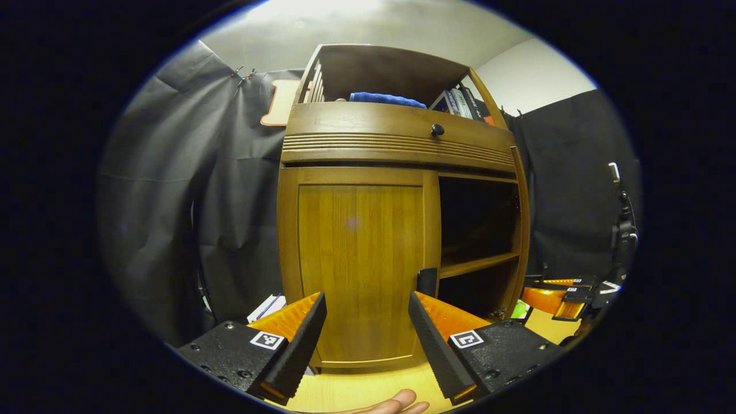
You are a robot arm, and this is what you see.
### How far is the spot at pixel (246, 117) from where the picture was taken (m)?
0.564 meters.

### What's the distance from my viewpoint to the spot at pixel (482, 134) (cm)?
32.7 centimeters.

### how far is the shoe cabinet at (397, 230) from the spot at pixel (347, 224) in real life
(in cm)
8.1 centimeters.

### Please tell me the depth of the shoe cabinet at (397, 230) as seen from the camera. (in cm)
29.2 centimeters.

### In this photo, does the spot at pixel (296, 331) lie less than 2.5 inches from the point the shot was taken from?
No.

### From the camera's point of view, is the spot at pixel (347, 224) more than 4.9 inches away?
Yes.

